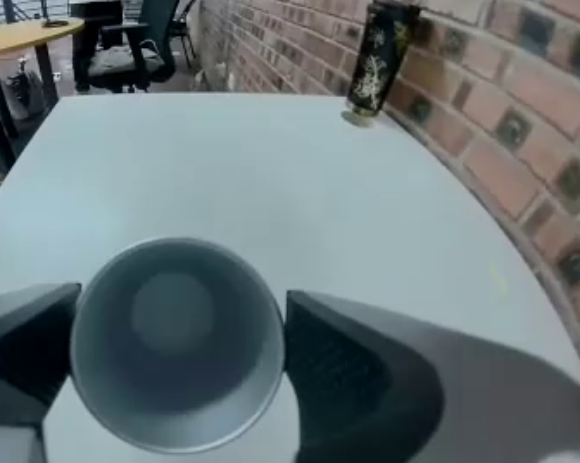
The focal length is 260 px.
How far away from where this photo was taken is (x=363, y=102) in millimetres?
448

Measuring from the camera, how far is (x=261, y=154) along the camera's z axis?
0.32 meters

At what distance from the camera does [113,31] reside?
30.71 inches

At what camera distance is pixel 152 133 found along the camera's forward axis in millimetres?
284

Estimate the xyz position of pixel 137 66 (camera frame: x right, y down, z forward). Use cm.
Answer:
(-74.3, -84.4, 100.2)

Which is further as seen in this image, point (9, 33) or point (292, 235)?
point (9, 33)

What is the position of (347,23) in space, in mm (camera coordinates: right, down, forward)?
(174, -463, 520)

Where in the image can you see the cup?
[176,341]

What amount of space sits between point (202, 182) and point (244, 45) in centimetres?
122.4

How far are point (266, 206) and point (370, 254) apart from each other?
0.11 m

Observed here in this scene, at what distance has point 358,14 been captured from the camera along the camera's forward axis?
0.48 metres

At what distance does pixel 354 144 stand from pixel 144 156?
299mm

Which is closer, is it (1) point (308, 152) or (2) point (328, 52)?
(1) point (308, 152)

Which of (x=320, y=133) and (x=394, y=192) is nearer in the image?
(x=394, y=192)

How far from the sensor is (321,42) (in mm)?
619

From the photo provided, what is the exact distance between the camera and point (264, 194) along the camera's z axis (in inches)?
10.90

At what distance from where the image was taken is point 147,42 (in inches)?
42.06

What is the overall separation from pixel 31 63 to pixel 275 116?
2.12 metres
